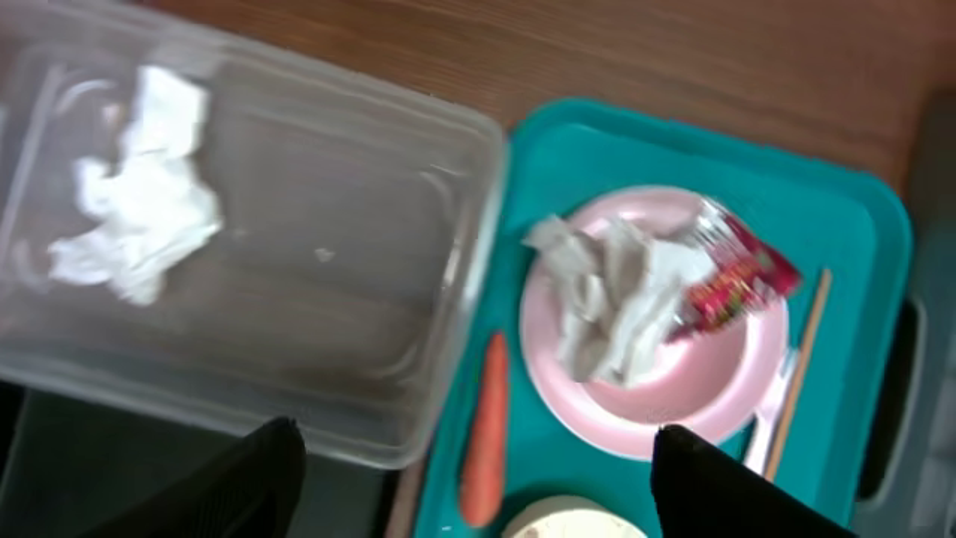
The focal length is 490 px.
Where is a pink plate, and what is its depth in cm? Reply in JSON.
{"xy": [672, 395], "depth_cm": 33.0}
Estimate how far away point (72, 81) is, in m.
0.320
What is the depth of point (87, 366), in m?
0.319
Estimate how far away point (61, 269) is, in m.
0.291
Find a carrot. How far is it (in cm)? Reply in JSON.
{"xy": [481, 426], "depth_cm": 32.4}
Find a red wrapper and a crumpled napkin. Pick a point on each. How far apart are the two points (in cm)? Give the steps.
Red wrapper: at (732, 284), depth: about 27.1 cm
Crumpled napkin: at (136, 196), depth: about 28.9 cm
Difference in the image plane: about 35.2 cm
Depth difference = 28.9 - 27.1 = 1.8 cm
Straight-line distance = sqrt(difference in the image plane^2 + depth difference^2) = sqrt(35.2^2 + 1.8^2) = 35.2 cm
